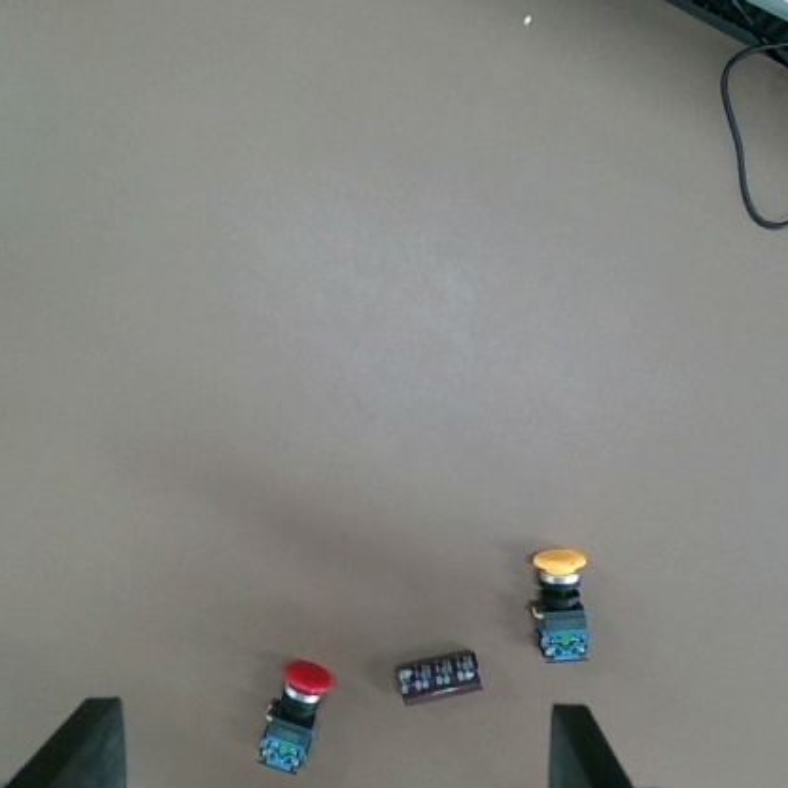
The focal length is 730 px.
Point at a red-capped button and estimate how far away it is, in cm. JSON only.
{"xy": [305, 679], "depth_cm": 55.6}
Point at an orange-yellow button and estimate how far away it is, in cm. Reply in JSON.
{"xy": [558, 562], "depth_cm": 54.1}
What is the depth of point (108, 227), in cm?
55.4
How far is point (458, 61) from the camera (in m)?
0.539
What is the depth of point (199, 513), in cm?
57.1
